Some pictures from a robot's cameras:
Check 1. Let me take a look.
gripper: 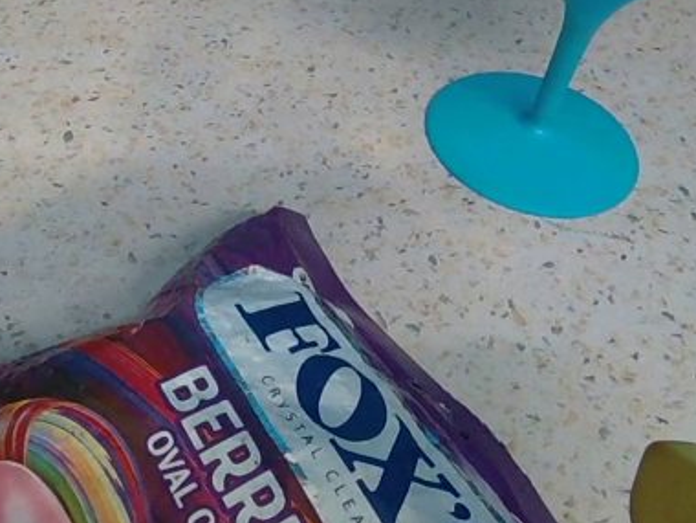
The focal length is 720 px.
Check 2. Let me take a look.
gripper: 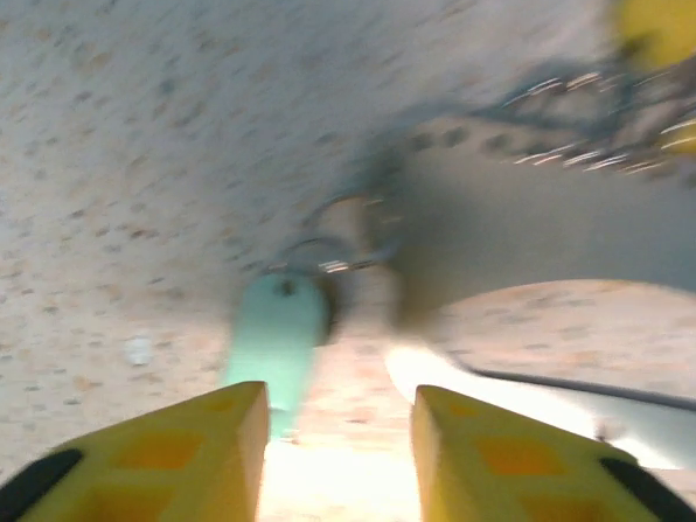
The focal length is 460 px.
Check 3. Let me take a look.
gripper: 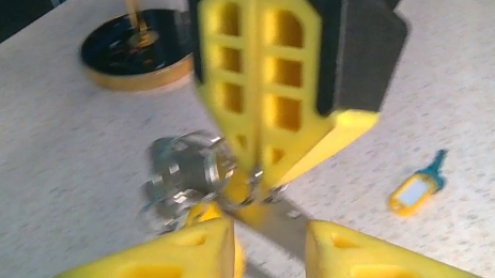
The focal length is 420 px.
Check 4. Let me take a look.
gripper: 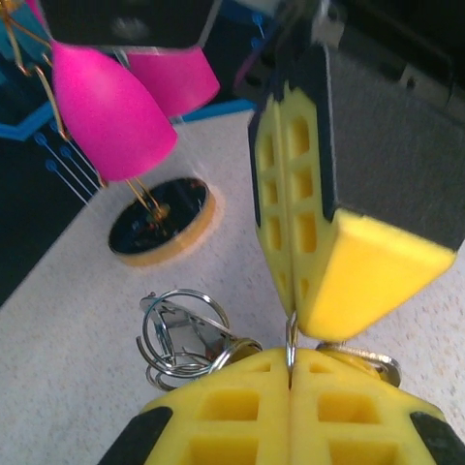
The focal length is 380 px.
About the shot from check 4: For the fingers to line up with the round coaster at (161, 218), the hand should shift 6.9 inches to the left.
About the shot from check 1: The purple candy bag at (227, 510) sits 1.7 inches from the gripper's fingertips.
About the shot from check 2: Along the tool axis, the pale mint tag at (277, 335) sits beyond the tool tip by 1.2 inches.
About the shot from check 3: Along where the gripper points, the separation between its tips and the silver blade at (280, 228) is 1.3 inches.
